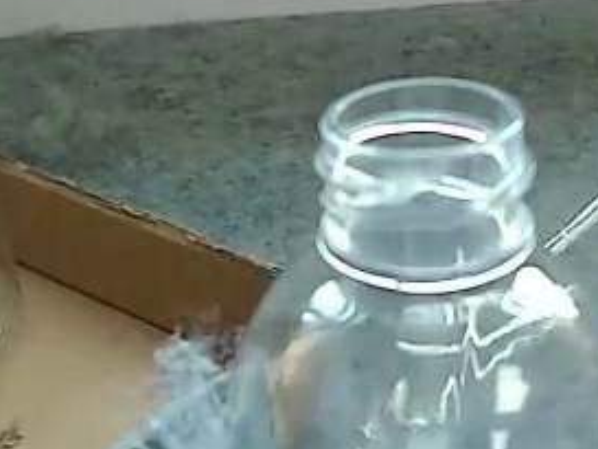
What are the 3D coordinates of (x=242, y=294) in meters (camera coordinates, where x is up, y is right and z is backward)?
(-0.020, -0.016, -0.279)

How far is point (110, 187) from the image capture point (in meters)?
0.371

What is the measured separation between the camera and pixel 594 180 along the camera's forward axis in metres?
0.371

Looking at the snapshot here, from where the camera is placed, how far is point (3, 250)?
296 millimetres

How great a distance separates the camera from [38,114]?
1.342 ft

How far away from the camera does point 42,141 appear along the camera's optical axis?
393mm

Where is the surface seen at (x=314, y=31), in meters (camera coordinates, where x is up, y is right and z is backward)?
(0.090, 0.007, -0.461)

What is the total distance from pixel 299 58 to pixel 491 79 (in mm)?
86

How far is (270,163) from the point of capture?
38.3 centimetres

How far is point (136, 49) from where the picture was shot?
0.449 m

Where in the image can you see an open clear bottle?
(426, 202)

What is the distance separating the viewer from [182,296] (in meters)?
0.294
